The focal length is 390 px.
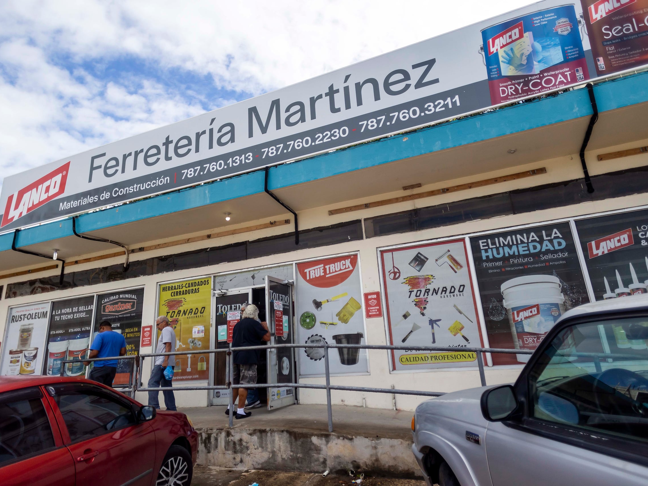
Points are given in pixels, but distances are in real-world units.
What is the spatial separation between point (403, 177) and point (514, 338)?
3280 mm

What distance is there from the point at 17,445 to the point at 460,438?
9.24 ft

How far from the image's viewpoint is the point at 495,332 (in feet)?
21.3

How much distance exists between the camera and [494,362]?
21.0 feet

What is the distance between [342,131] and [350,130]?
0.14 metres

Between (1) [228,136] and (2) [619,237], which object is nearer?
(2) [619,237]

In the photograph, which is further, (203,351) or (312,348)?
(312,348)

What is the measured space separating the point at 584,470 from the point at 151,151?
31.2 ft

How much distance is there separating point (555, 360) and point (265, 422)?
4.54 meters

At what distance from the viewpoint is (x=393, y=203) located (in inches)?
297

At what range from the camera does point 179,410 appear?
25.1ft

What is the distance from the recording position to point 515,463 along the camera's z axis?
5.91ft

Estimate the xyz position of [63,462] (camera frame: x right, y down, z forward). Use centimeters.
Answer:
(-178, 150, 269)

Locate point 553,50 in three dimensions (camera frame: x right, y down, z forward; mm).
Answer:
(3785, -3176, 6443)

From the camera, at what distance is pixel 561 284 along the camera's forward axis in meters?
6.31

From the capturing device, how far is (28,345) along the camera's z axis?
10.3 m

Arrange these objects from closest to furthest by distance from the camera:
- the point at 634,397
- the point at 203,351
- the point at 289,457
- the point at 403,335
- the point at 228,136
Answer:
the point at 634,397 < the point at 289,457 < the point at 203,351 < the point at 403,335 < the point at 228,136

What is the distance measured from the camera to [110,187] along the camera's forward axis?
915 cm

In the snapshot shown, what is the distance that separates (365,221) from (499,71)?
347 cm

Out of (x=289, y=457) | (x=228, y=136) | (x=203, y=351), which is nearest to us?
(x=289, y=457)

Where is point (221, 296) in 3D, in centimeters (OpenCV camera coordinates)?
(-219, 114, 833)

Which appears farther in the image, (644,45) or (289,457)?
(644,45)

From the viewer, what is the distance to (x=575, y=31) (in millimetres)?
6399
